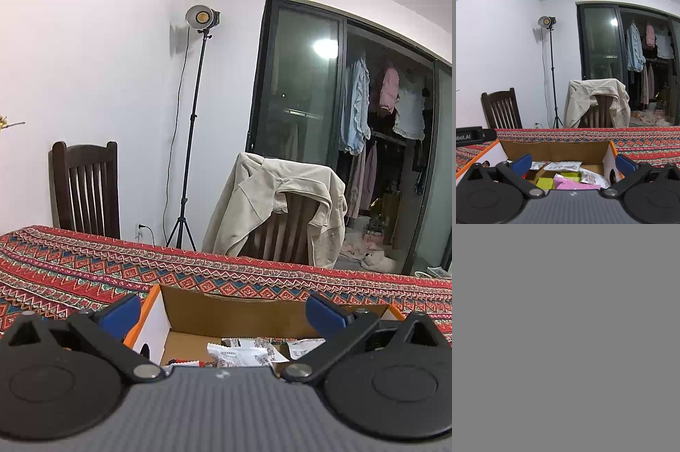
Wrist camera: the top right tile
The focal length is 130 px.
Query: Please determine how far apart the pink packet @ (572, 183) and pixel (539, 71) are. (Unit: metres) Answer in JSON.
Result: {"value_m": 1.678}
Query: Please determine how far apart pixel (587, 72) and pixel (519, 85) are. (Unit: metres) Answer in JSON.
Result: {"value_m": 1.012}
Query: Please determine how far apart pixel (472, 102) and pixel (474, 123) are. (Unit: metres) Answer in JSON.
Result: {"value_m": 0.143}
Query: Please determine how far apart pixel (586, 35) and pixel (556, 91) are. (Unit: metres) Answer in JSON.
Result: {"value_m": 0.981}
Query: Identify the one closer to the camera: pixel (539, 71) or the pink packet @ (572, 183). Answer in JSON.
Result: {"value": "pink packet @ (572, 183)"}
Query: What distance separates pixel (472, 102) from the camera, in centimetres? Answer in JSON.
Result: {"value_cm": 67.8}
